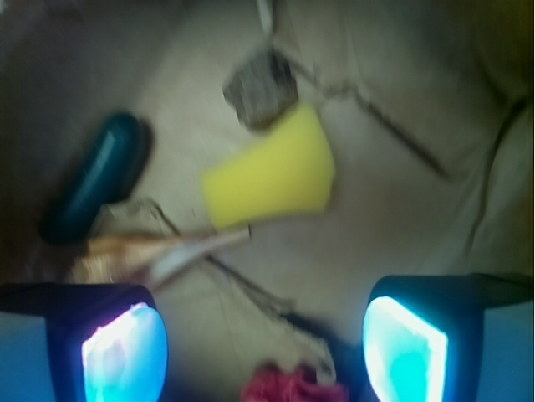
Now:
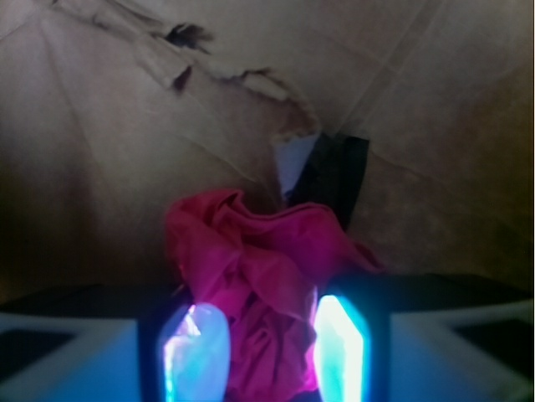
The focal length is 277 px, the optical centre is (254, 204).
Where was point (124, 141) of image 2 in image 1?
[251, 346]
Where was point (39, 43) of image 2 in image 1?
[218, 303]
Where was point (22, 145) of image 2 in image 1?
[201, 343]
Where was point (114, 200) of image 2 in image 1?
[241, 371]
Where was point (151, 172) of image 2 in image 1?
[261, 360]
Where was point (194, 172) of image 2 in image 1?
[282, 362]
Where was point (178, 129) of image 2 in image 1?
[277, 344]
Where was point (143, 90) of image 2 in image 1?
[262, 327]
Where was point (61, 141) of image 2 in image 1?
[221, 343]
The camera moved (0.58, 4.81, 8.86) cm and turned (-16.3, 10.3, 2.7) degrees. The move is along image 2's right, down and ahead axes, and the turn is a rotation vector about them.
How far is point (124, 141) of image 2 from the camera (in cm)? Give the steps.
In image 1: (251, 346)
Lens distortion: small
Without the rotation = (251, 346) rotated by (16.3, -10.3, -2.7) degrees = (207, 259)
Parallax in y = 259 - 141 = 118 px
Pixels from centre = 259 - 204 = 55 px
Depth = (focal length × move down - pixels from centre × move ahead) / parallax = (277 × 4.81 - 55 × 8.86) / 118 = (1332.37 - 487.3) / 118 = 845.07 / 118 = 7.2 cm
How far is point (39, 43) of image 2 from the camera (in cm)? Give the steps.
In image 1: (218, 303)
Lens distortion: too large to triangulate
Depth ≈ 5.7 cm
